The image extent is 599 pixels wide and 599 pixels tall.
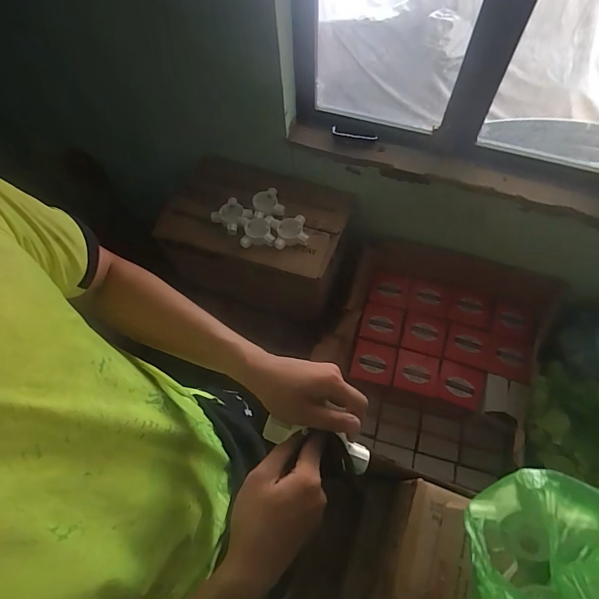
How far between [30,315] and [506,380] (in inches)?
45.85

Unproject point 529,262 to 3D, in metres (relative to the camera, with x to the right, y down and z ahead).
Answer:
(0.656, -0.106, 1.105)

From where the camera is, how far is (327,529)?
1.251m

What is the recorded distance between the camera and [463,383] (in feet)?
3.576

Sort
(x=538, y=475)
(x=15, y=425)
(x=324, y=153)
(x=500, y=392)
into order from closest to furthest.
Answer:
(x=15, y=425) → (x=538, y=475) → (x=324, y=153) → (x=500, y=392)

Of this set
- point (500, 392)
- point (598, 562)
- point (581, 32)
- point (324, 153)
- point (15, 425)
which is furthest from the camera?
point (581, 32)

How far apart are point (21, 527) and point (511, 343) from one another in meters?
1.216

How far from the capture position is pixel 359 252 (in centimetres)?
107.1

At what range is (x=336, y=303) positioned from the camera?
3.558 ft

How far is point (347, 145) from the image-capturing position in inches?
38.25

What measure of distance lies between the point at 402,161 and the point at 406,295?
437mm

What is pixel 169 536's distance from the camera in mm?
349

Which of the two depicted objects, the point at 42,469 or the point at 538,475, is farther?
the point at 538,475

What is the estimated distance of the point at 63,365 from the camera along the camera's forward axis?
25.6 centimetres

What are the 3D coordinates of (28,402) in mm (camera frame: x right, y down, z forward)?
(-158, 60, 226)

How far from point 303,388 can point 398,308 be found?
889 millimetres

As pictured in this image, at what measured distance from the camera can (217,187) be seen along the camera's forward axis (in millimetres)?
1108

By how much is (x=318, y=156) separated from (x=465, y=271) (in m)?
0.572

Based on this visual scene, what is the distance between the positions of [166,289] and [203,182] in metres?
0.753

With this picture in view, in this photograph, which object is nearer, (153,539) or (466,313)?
(153,539)

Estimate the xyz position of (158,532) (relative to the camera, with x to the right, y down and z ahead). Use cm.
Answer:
(-12.3, 20.3, 33.7)

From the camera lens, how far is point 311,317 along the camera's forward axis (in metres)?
1.094

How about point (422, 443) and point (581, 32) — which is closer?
point (422, 443)
